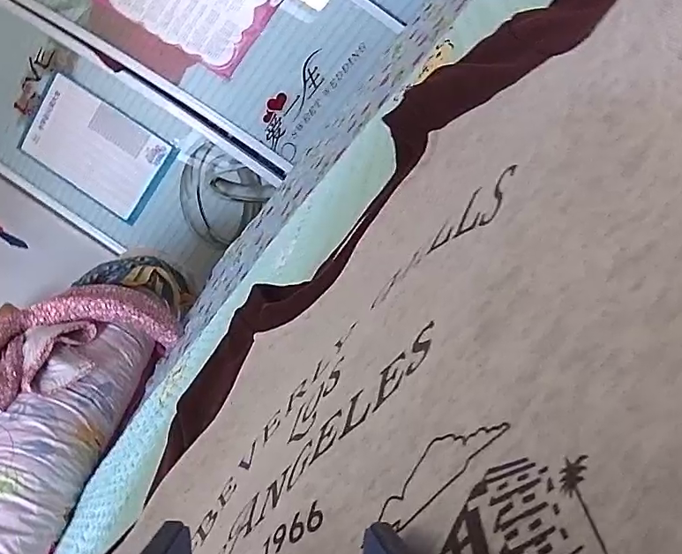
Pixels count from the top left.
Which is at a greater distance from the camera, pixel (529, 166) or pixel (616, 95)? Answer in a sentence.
It would be pixel (529, 166).
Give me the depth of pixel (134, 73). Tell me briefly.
Around 2.36m.
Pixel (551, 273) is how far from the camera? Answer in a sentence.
It's about 0.16m away.
